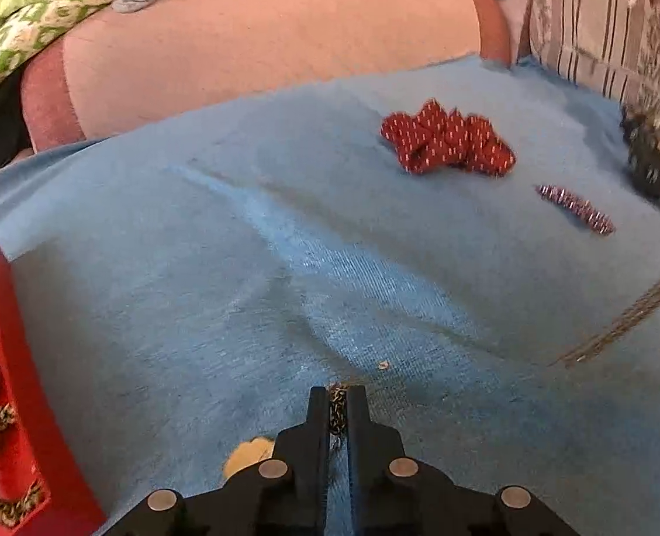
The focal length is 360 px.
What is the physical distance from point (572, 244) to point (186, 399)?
23.3 centimetres

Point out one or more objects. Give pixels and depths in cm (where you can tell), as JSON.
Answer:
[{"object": "purple leaf clip", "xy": [574, 209], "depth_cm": 20.9}, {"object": "red dotted scrunchie", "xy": [447, 138], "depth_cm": 22.1}, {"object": "round gold pendant", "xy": [246, 454], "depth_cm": 11.4}, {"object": "black clip", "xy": [645, 154]}, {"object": "red tray", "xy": [48, 423], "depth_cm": 11.0}, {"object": "black-and-gold chain", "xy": [336, 417]}]

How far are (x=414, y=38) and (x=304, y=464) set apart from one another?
57.8 cm

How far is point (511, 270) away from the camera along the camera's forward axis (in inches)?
6.91

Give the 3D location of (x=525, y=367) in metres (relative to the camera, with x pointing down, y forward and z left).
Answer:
(0.041, 0.133, -0.084)

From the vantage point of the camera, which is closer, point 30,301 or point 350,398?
point 350,398

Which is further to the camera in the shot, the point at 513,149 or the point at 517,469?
the point at 513,149

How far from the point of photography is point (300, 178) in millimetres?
242

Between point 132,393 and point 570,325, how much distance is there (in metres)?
0.21

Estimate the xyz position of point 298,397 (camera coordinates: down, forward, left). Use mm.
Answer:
(50, 132, 12)

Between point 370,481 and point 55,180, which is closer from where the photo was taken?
point 370,481

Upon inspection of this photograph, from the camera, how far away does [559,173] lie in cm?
25.1

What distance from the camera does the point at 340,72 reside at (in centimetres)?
46.1

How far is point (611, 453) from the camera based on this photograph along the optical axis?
99mm

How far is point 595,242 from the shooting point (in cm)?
19.2

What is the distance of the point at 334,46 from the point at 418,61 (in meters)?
0.14

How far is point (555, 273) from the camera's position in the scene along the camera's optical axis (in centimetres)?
17.4

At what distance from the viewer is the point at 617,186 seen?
0.792 feet
